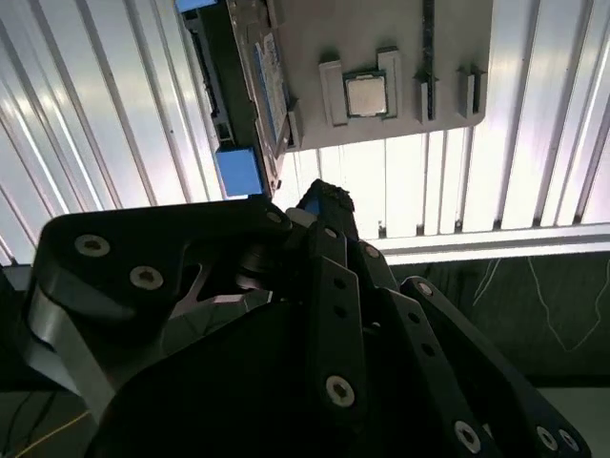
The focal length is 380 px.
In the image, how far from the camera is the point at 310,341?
72 mm

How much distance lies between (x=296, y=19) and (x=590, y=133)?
282mm

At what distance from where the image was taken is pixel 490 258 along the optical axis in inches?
17.17

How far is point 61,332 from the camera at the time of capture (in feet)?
0.227

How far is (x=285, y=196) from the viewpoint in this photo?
39.2 cm

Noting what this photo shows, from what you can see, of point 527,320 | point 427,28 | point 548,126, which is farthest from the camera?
point 527,320

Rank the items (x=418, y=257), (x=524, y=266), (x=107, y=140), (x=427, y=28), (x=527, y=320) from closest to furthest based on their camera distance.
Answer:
1. (x=427, y=28)
2. (x=107, y=140)
3. (x=418, y=257)
4. (x=524, y=266)
5. (x=527, y=320)

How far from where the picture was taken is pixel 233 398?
0.063 meters

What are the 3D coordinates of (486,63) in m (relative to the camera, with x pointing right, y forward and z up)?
(0.151, 0.308, 0.135)

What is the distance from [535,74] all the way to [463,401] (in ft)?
1.110

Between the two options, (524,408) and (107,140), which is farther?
(107,140)

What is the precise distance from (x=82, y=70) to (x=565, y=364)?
2.102 m

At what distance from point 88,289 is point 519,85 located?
368mm

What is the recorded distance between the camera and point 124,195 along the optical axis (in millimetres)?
400

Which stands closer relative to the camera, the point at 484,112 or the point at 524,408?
the point at 524,408

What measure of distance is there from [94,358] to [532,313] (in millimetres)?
1787

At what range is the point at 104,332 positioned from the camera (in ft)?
0.226

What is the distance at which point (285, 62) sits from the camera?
0.314m

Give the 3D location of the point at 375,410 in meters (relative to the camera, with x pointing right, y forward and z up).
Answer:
(0.014, 0.071, -0.035)

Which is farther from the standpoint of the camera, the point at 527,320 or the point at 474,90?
the point at 527,320

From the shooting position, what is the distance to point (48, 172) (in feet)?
1.278

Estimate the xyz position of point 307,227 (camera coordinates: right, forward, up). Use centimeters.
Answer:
(0.1, 12.8, 0.0)

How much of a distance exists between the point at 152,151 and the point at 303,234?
30.1 cm
